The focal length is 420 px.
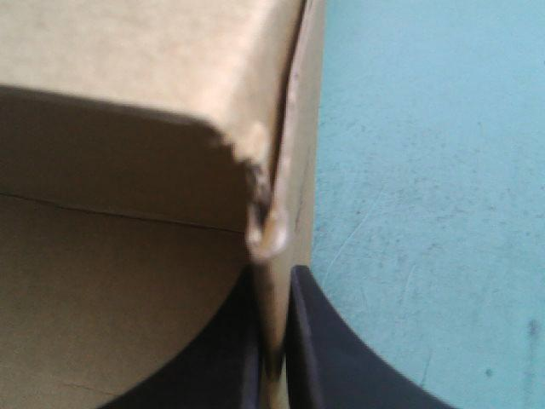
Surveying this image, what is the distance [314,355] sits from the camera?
0.075m

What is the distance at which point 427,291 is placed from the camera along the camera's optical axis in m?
0.256

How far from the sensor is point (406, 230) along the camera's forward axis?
0.905 feet

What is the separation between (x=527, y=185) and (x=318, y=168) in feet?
0.465

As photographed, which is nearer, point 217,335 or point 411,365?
point 217,335

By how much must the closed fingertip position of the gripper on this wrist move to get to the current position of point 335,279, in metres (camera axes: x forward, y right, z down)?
(0.140, 0.039, 0.027)

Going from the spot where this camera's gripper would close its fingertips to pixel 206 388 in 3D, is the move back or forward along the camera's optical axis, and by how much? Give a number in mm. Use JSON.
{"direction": "back", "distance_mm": 59}

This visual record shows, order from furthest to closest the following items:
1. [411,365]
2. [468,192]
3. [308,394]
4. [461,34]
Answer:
[461,34], [468,192], [411,365], [308,394]

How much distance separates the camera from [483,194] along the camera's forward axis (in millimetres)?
287

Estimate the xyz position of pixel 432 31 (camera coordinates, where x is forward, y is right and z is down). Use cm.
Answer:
(36.8, 14.0, -13.3)

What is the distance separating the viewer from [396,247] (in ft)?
0.888

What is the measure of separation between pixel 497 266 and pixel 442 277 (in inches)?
1.40

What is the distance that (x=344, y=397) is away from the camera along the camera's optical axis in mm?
62

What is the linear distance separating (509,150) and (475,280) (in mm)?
106

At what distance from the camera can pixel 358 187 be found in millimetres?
294

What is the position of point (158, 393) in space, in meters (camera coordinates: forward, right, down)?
(0.062, -0.016, 0.030)

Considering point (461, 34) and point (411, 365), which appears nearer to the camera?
point (411, 365)

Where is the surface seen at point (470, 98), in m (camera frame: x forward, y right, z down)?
(0.329, 0.154, -0.067)

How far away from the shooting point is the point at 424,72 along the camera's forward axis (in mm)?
345

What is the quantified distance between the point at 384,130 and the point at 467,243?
0.100 m

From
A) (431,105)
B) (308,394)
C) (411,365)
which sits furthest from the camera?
(431,105)

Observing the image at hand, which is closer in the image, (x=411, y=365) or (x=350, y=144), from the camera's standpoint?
(x=411, y=365)

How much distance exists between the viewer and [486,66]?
13.58 inches

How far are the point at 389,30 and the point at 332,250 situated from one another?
214 mm

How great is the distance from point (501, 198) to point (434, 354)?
0.116 meters

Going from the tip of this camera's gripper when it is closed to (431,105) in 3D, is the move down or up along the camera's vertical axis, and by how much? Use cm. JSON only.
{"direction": "up", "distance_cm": 9.4}

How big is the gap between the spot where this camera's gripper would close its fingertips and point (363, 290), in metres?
0.150
